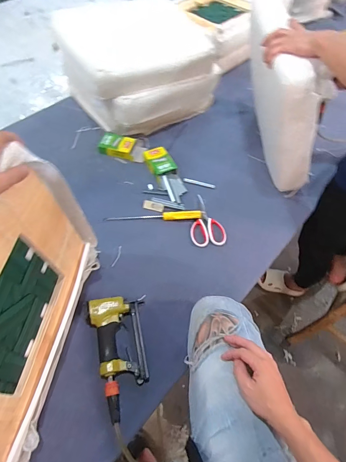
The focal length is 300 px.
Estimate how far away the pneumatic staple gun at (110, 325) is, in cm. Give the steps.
Endpoints: (135, 300), (140, 385)
Actual span ≈ 19.6 cm
Span in pixels = √((140 - 135)² + (385 - 300)²) = 85 px
Distance = focal length × actual span / span in pixels = 300 × 19.6 / 85 = 69.2 cm
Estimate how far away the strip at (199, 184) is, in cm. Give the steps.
Endpoints: (182, 179), (215, 187)
Actual span ≈ 11.2 cm
Span in pixels = √((215 - 182)² + (187 - 179)²) = 34 px
Distance = focal length × actual span / span in pixels = 300 × 11.2 / 34 = 98.8 cm
